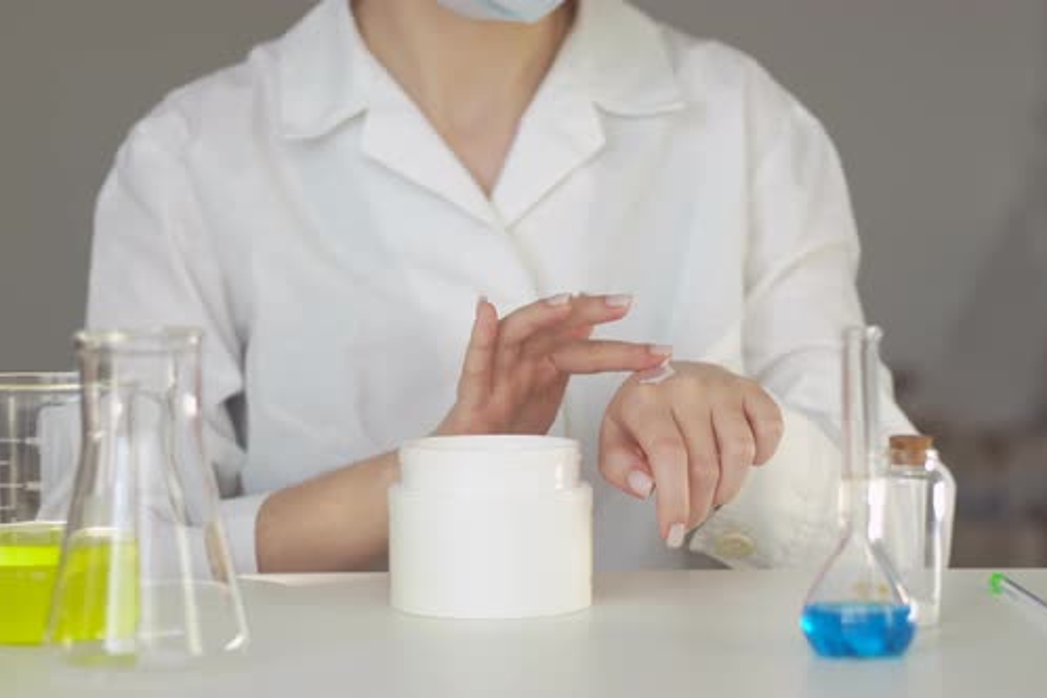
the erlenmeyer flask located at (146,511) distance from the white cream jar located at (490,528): 0.17 metres.
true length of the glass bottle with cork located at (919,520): 0.09 metres.
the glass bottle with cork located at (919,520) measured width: 0.03 metres.
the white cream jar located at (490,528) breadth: 0.09 metres.
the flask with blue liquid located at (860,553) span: 0.14 metres.
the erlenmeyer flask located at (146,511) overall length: 0.14 metres.
